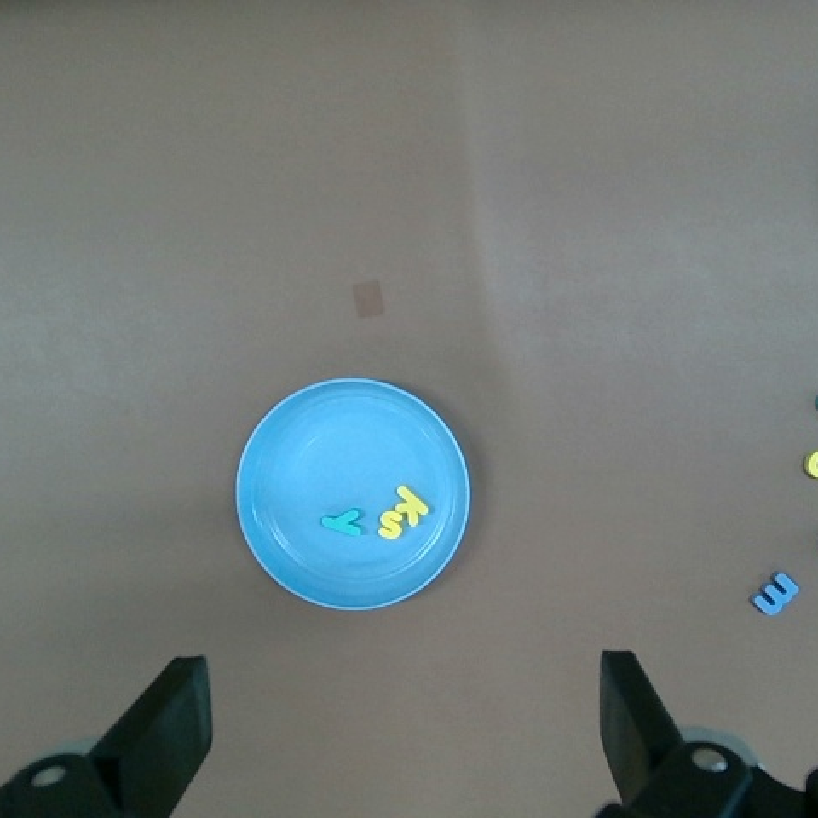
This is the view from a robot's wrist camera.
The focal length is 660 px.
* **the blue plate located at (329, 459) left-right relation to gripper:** left
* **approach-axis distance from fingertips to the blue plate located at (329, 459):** 16.2 in
